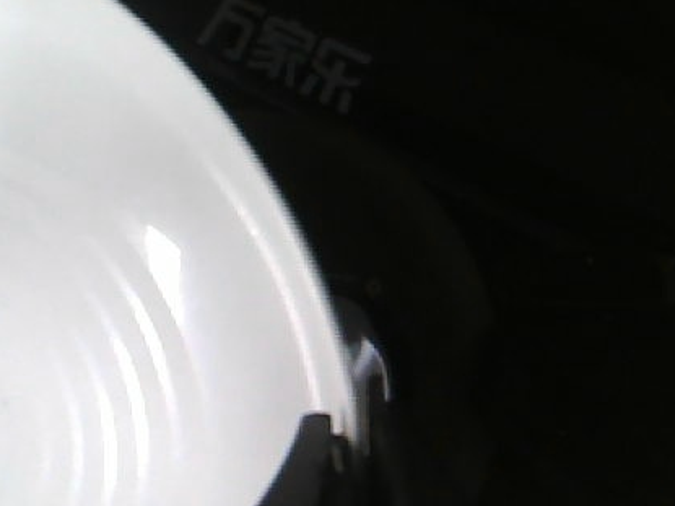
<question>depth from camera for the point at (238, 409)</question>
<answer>It's about 127 mm away.</answer>
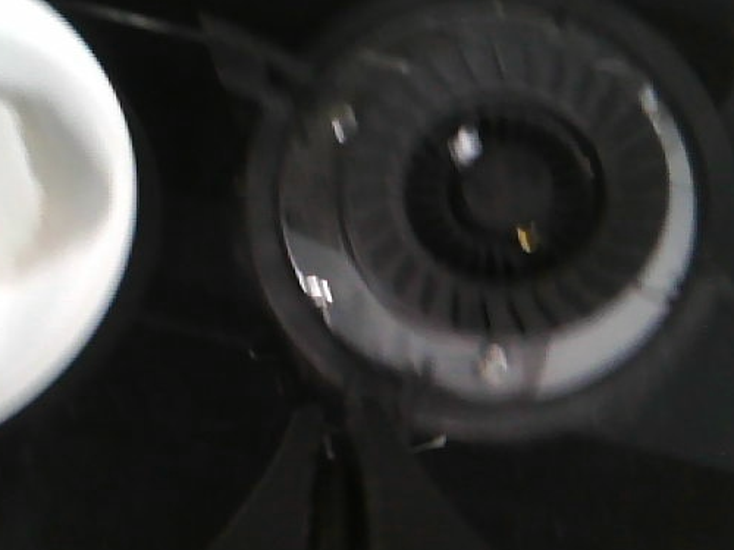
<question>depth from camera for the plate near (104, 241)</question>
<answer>It's about 246 mm away.</answer>
